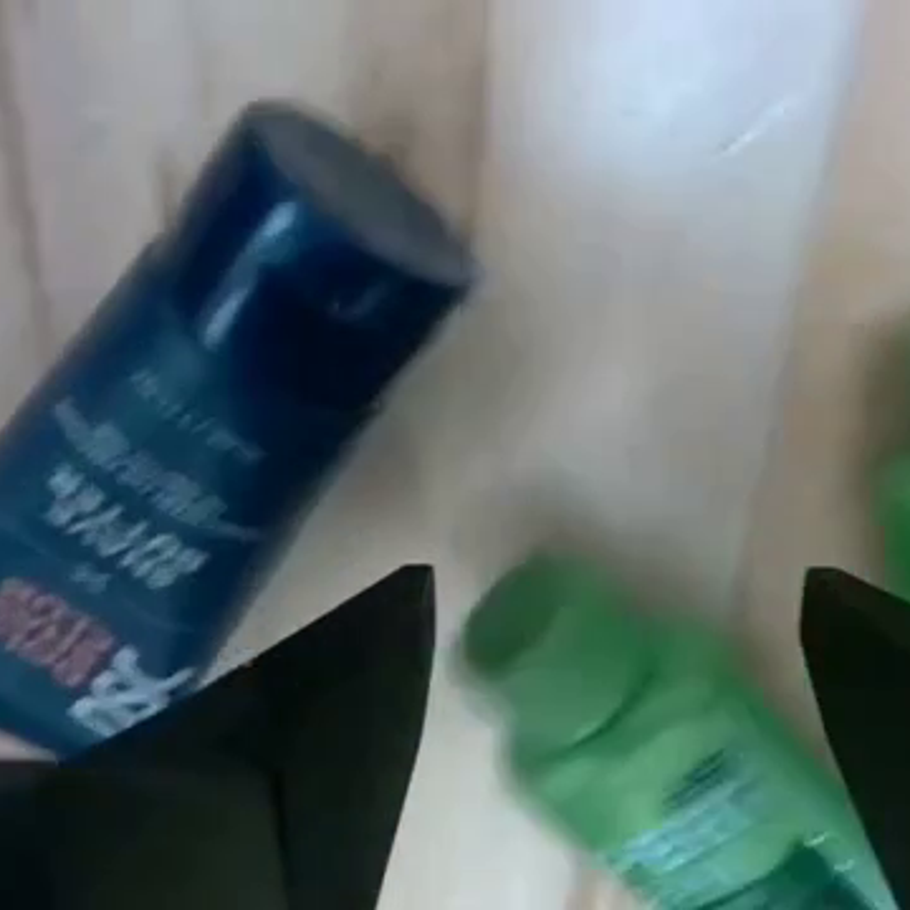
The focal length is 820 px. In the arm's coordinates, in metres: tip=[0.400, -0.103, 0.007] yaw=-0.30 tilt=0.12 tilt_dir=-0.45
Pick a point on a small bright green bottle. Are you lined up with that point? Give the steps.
Small bright green bottle: pixel (655, 736)
Spot straight below the gripper: (613, 572)
Gap right in the picture ≈ 0.005 m
Gap up in the picture ≈ -0.020 m
Picture right, in the arm's axes = (cos(yaw), sin(yaw)) = (cos(-0.30), sin(-0.30)) = (0.955, -0.296)
Picture up, in the arm's axes = (-sin(yaw), cos(yaw)) = (0.296, 0.955)
Move = gap right × picture right + gap up × picture up = 0.005 × (0.955, -0.296) + (-0.020) × (0.296, 0.955) = (-0.001, -0.021) m
Goal = tip + move = (0.400, -0.103) + (-0.001, -0.021) = (0.399, -0.124) m
Distance to move = √((-0.001)² + (-0.021)²) = 0.021 m
Lined up (within 0.02 m)? 0.021 ≥ 0.02, so no
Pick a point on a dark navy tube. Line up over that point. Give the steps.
Dark navy tube: pixel (150, 534)
Spot straight below the gripper: (613, 572)
Gap right in the picture ≈ -0.055 m
Gap up in the picture ≈ 0.015 m
Picture right, in the arm's axes = (cos(yaw), sin(yaw)) = (cos(-0.30), sin(-0.30)) = (0.955, -0.296)
Picture up, in the arm's axes = (-sin(yaw), cos(yaw)) = (0.296, 0.955)
Move = gap right × picture right + gap up × picture up = -0.055 × (0.955, -0.296) + 0.015 × (0.296, 0.955) = (-0.048, 0.031) m
Goal = tip + move = (0.400, -0.103) + (-0.048, 0.031) = (0.352, -0.072) m
Distance to move = √((-0.048)² + 0.031²) = 0.057 m
Lined up before moving (within 0.02 m)? 0.057 ≥ 0.02, so no
